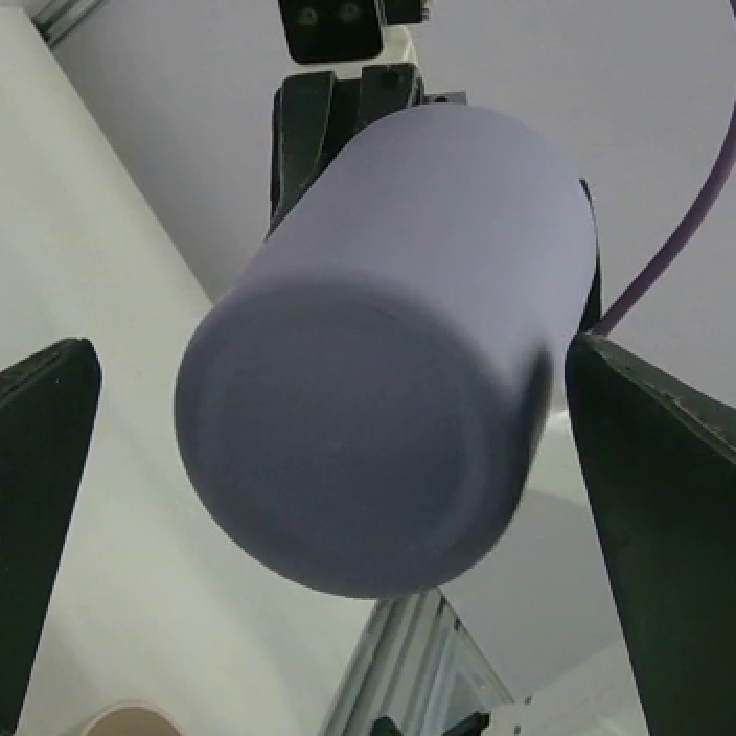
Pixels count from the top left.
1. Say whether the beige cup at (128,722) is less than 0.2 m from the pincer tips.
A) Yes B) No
B) No
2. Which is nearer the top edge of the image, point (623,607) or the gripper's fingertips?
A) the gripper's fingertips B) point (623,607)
A) the gripper's fingertips
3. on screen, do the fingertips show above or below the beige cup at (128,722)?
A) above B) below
A) above
